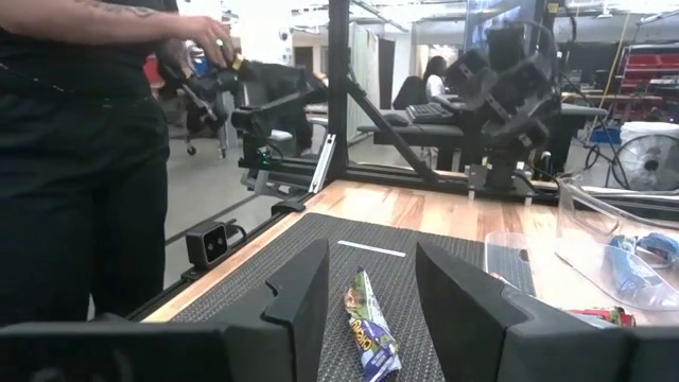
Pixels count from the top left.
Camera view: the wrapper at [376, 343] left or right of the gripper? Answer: Right
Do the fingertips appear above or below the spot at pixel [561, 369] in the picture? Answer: Above
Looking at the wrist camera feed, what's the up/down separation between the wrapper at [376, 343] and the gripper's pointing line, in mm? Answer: 172 mm down
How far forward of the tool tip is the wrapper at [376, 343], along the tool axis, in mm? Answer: ~139 mm
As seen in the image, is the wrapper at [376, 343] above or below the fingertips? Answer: Below
